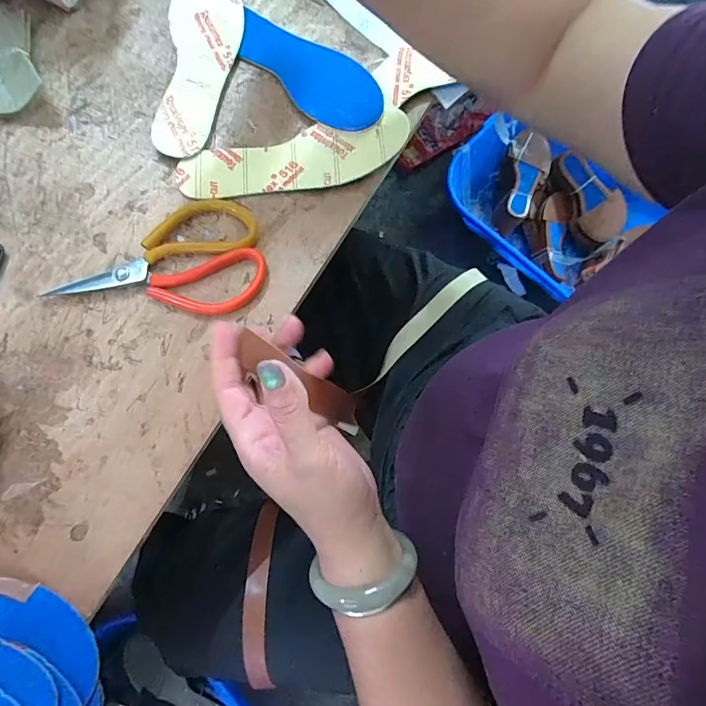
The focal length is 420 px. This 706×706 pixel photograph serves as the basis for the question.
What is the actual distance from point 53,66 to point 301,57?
256 millimetres

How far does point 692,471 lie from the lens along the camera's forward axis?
0.169 metres

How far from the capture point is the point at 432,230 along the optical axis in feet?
4.017

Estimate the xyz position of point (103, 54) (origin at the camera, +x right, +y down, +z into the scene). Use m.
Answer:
(-0.259, -0.309, 0.423)

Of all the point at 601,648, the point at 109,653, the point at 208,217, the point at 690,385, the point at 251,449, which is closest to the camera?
the point at 601,648

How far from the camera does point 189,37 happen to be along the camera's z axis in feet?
1.371

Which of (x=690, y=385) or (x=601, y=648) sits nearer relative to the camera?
(x=601, y=648)

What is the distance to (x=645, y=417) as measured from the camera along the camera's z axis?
0.625ft

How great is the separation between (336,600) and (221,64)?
48.8 cm

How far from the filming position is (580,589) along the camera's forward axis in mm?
171

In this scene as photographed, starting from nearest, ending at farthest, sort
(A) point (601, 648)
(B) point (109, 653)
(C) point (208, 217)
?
(A) point (601, 648) < (C) point (208, 217) < (B) point (109, 653)

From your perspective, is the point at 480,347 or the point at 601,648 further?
the point at 480,347

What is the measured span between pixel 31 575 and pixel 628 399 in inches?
16.26

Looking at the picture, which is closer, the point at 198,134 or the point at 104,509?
the point at 104,509

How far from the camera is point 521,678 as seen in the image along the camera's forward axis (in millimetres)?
180

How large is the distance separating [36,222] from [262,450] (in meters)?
0.331

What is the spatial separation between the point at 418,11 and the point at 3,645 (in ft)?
1.737

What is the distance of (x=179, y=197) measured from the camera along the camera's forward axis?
1.276ft

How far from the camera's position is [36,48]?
423 millimetres

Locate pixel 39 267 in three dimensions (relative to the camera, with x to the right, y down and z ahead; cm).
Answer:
(-28.5, -7.7, 36.8)

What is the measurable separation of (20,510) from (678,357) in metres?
0.443

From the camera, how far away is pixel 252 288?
371mm

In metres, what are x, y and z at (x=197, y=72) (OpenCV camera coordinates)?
(-0.156, -0.279, 0.412)
